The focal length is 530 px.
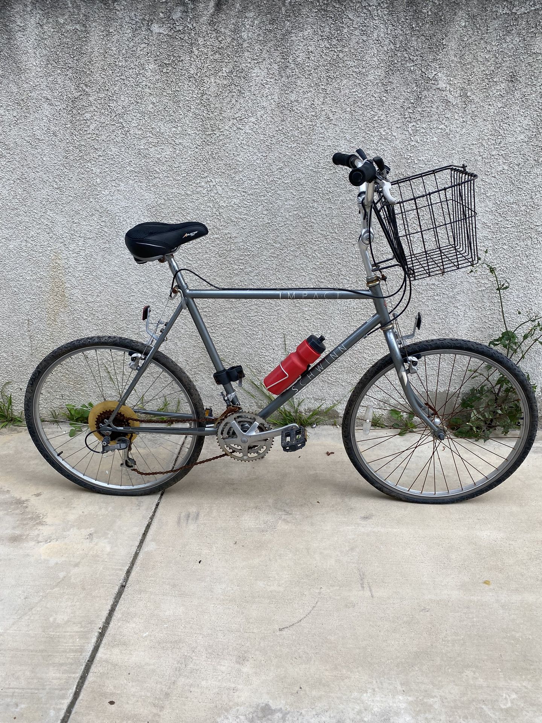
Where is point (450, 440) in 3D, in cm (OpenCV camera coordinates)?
(98, 43, 288)

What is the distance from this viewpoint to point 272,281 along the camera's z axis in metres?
3.00

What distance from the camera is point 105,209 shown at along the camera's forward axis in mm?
2924

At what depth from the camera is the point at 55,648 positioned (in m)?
1.82

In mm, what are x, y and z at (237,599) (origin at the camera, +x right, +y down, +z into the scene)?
(-128, 905, 2004)

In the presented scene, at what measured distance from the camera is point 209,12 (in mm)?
2598

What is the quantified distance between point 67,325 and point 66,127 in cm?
110

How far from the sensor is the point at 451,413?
2.96 m

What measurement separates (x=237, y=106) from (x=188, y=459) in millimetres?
1820

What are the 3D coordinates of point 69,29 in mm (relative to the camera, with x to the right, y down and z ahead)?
(-1026, -1685, 2678)

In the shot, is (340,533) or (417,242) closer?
(340,533)

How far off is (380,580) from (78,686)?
3.73 feet

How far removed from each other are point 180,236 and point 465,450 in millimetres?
1943

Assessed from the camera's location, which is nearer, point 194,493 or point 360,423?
point 194,493

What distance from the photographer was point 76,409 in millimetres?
3316

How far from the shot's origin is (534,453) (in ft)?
9.66

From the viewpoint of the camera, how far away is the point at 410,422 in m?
3.18

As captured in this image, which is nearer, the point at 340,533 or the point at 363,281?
the point at 340,533

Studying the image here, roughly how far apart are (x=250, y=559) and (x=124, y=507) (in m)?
0.74

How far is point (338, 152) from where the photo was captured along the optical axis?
8.43ft

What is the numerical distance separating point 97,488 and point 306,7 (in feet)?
8.47
